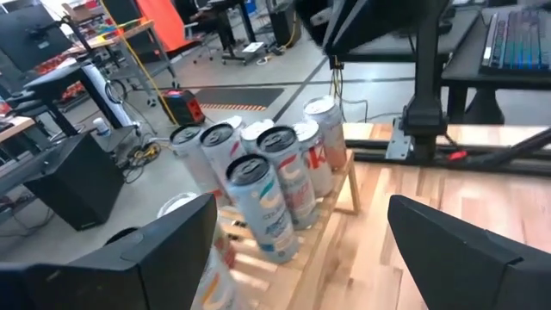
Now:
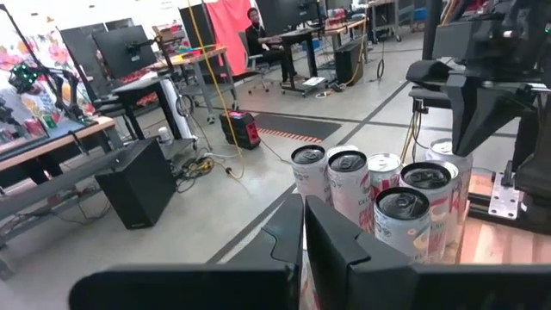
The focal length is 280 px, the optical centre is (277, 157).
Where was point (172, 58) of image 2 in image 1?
[92, 39]
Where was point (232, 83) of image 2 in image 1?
[167, 60]
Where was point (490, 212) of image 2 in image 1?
[387, 156]
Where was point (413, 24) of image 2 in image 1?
out of view
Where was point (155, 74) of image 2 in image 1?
[74, 61]
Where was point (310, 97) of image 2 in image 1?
[251, 64]
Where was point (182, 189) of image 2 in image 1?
[131, 179]
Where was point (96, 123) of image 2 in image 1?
[11, 125]
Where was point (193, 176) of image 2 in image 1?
[140, 164]
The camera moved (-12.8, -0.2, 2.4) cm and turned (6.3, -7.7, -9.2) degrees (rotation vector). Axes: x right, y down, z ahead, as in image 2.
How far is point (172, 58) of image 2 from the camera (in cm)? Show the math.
Match in image 1: (92, 39)
Lens distortion: small
Corrected for the turn = (92, 39) rotated by (-6.3, 7.7, 9.2) degrees = (164, 58)
Disparity in x = 164 - 172 = -8 px, too small to triangulate
Depth: about 373.7 cm
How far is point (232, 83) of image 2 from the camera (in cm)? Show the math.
Match in image 1: (167, 60)
Lens distortion: small
Corrected for the turn = (167, 60) rotated by (-6.3, 7.7, 9.2) degrees = (224, 84)
Disparity in x = 224 - 232 = -8 px, too small to triangulate
Depth: about 448.2 cm
